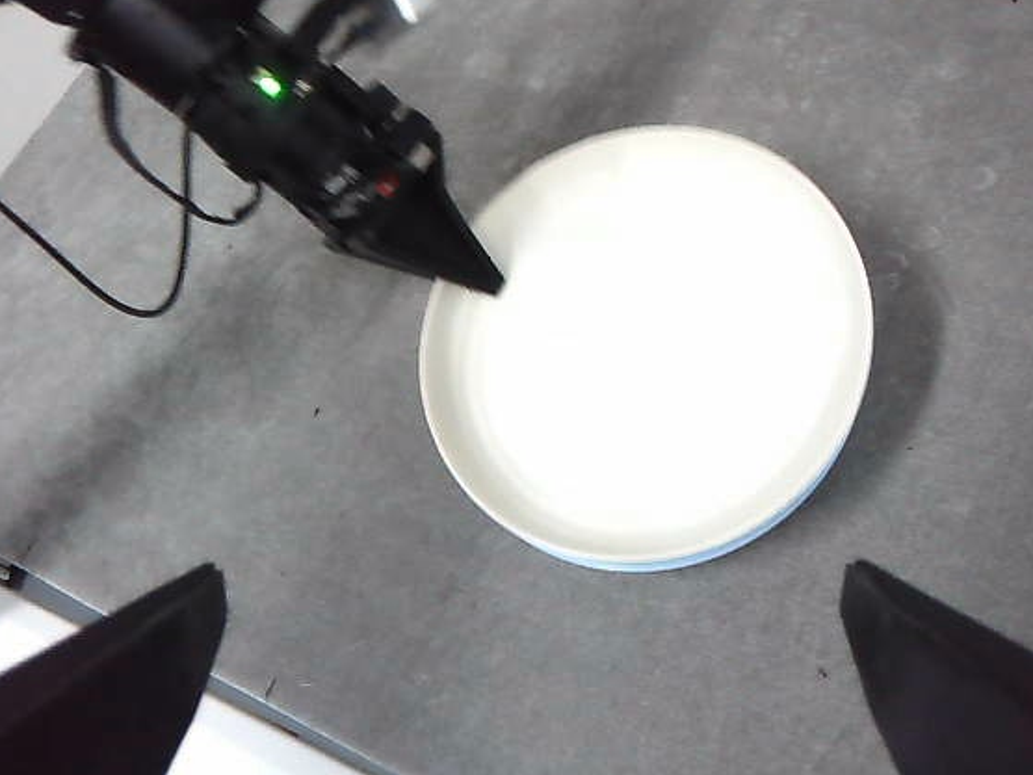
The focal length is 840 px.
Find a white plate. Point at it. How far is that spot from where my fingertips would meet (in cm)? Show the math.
Where the fingertips would meet: pixel (539, 589), depth ~ 12.3 cm
White plate: pixel (643, 404), depth ~ 40.4 cm
Forward = object depth - fingertip depth = 40.4 - 12.3 = 28.1 cm
Right of the fingertips ~ 5.2 cm
Down from the fingertips ~ -2.2 cm
Straight-line distance = sqrt(forward**2 + right**2 + down**2) = sqrt(28.1**2 + 5.2**2 + (-2.2)**2) = 28.7 cm
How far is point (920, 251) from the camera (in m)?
0.412
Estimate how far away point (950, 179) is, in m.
0.426
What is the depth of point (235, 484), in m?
0.499
